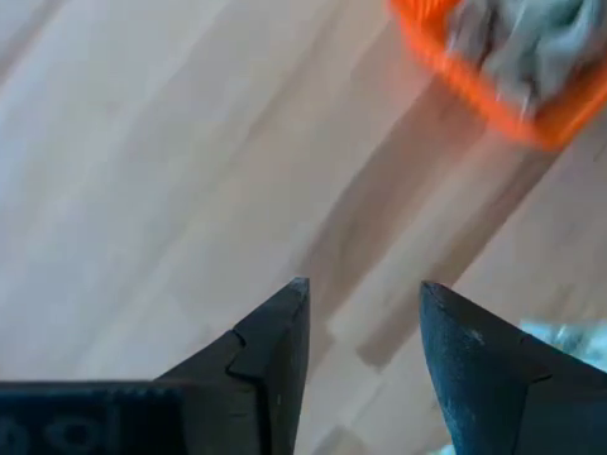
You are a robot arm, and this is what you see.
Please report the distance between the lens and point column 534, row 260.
9.2 inches.
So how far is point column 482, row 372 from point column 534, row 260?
7.8 inches.
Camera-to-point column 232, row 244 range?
10.3 inches.
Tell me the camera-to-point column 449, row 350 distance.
3.3 inches.
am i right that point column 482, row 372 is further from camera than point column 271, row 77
No.
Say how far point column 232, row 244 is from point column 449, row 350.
7.7 inches.
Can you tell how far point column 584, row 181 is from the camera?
9.1 inches.
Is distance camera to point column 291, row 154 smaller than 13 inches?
Yes.
